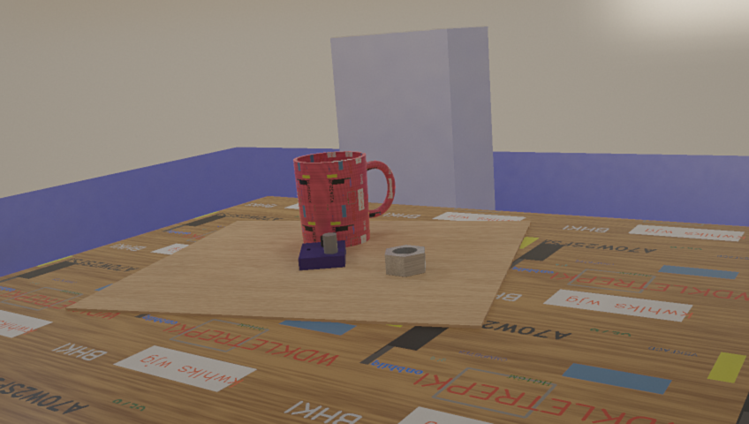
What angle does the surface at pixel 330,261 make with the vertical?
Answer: about 0 degrees
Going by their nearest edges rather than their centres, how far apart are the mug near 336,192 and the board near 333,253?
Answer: about 1.5 centimetres
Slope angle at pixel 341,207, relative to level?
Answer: about 89 degrees
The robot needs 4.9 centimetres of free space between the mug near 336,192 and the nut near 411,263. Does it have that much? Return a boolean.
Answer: true
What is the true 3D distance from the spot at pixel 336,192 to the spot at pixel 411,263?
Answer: about 15.1 centimetres
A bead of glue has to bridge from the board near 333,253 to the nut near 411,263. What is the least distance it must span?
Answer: about 4.5 centimetres
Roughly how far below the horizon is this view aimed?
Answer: about 12 degrees
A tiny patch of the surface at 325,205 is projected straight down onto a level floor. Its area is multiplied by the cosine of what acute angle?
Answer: about 89 degrees
